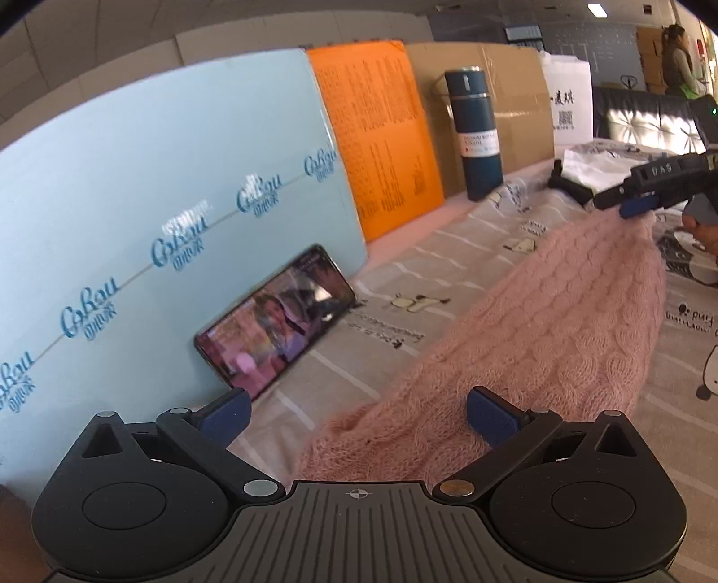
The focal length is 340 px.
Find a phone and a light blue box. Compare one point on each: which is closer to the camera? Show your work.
Phone: at (274, 328), depth ≈ 28.8 cm
Light blue box: at (157, 193), depth ≈ 20.5 cm
Comparison: 20.5 < 28.8
Closer to the camera: light blue box
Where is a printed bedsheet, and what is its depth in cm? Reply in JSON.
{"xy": [449, 251], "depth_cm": 37.9}
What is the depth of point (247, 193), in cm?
26.8
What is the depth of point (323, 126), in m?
0.323
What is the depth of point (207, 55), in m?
2.765
